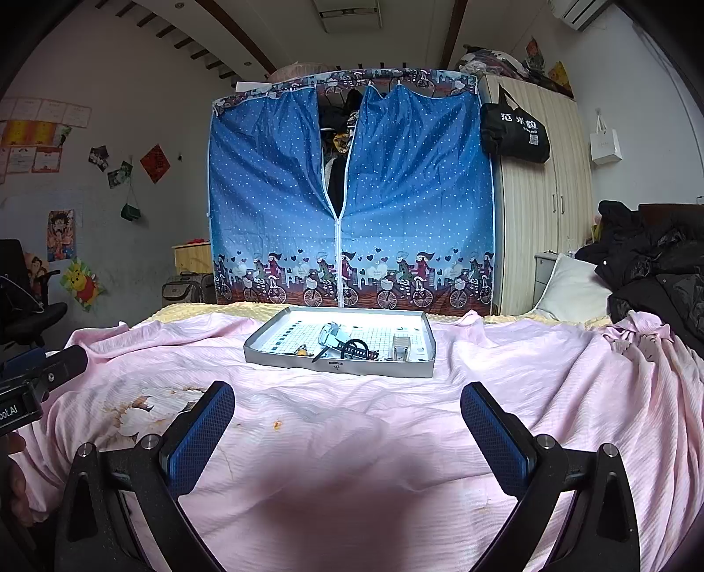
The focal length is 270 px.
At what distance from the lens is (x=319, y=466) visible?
0.712 feet

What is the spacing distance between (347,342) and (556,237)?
4.479ft

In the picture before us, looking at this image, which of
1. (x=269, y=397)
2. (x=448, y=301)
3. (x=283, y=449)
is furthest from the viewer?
(x=448, y=301)

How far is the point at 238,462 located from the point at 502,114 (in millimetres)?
1492

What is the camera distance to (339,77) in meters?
1.063

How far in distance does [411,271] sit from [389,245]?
15.7cm

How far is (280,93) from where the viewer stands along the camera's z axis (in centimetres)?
112.6

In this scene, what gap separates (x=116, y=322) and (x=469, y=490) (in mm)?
2493

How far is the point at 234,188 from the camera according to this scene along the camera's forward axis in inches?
50.54

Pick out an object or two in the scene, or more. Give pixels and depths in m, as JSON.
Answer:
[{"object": "pink bedsheet", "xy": [352, 440], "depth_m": 0.259}, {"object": "jewelry", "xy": [348, 348], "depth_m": 0.472}, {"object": "grey tray", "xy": [282, 357], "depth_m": 0.455}]

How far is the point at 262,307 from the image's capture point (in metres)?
0.784

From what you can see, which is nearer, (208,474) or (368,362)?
(208,474)

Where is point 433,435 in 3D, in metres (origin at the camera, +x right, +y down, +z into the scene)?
(0.096, 0.145, 0.269)

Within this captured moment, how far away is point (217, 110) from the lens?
1168mm

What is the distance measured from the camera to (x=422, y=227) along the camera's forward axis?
1.166 m

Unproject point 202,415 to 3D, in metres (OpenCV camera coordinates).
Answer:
(-0.050, 0.038, 0.078)

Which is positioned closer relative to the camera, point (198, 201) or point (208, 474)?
point (208, 474)

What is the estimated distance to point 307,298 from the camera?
53.11 inches
